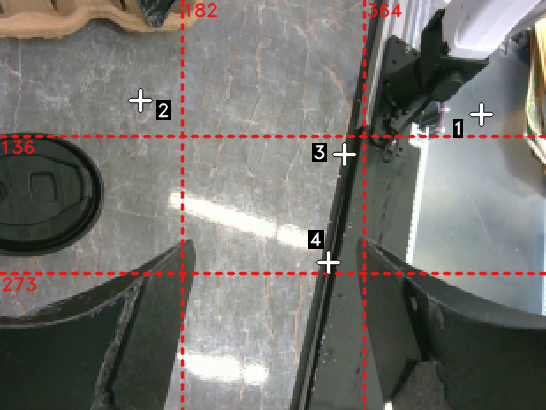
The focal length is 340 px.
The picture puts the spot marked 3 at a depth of 19 inches.
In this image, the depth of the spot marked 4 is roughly 17 inches.
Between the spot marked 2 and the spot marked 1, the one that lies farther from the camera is the spot marked 1.
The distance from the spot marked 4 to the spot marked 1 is 17 inches.
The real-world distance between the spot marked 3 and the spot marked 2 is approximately 11 inches.
